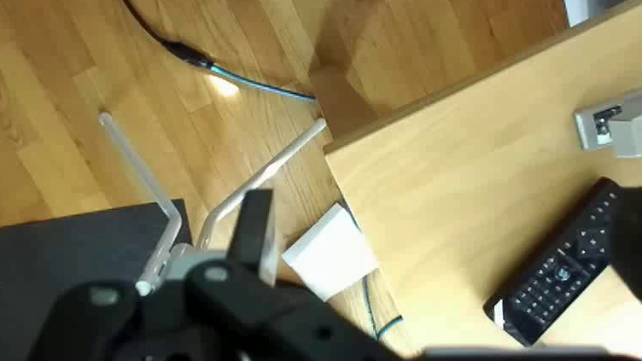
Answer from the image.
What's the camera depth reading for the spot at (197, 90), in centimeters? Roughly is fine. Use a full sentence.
Judging by eye, the spot at (197, 90) is 120 cm from the camera.
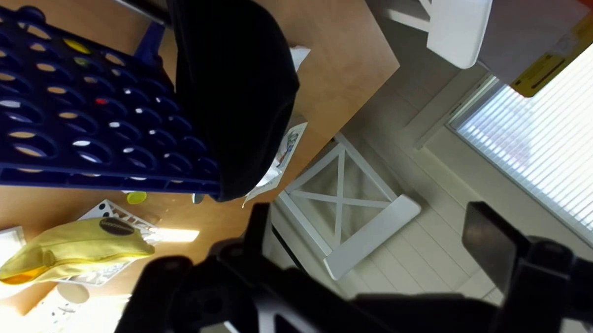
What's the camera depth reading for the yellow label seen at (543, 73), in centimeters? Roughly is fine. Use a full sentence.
Judging by eye, the yellow label seen at (543, 73) is 126 cm from the camera.
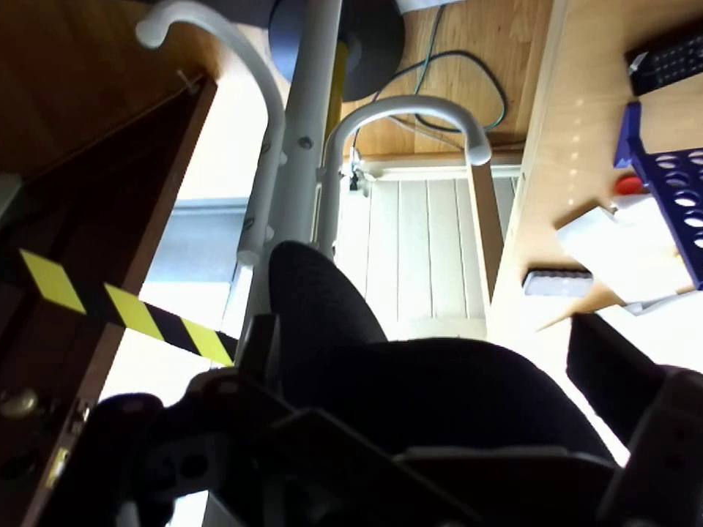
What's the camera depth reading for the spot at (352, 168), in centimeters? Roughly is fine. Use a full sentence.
Judging by eye, the spot at (352, 168) is 156 cm from the camera.
